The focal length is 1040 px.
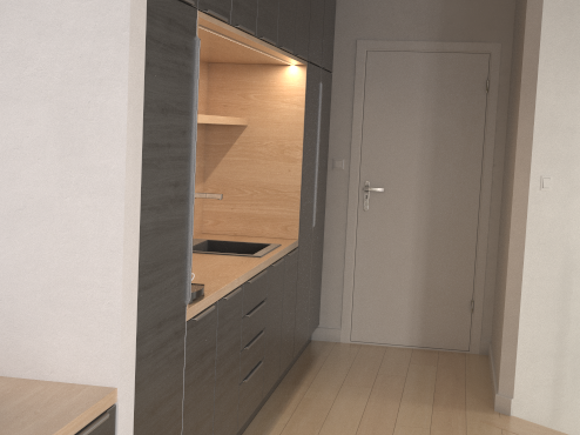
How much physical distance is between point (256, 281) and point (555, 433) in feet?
5.89

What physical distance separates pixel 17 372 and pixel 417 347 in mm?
4755

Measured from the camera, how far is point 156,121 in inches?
125

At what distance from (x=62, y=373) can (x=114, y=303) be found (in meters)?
0.26

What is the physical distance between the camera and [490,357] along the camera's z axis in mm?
6903

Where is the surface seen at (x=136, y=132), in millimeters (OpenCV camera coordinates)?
(-440, -244, 2972)

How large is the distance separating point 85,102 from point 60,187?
0.82 ft

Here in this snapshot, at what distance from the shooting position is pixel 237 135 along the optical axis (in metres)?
6.25

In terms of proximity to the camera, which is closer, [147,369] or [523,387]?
[147,369]

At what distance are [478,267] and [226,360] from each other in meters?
3.31

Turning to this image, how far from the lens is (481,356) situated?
286 inches

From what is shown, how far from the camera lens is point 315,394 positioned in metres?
5.96

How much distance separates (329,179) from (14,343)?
181 inches

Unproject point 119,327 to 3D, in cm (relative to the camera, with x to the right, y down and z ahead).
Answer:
(-49, 31, 293)

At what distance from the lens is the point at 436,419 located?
220 inches

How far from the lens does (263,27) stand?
4.77 m

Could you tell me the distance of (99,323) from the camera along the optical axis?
294 centimetres

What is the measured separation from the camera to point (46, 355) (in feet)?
9.74

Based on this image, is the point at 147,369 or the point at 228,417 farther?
the point at 228,417

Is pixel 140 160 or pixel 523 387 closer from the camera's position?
pixel 140 160

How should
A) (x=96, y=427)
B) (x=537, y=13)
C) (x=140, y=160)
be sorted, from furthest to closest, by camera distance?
1. (x=537, y=13)
2. (x=140, y=160)
3. (x=96, y=427)

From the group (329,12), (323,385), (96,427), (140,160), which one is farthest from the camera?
(329,12)

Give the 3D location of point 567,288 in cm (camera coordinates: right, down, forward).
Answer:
(154, 40, 590)
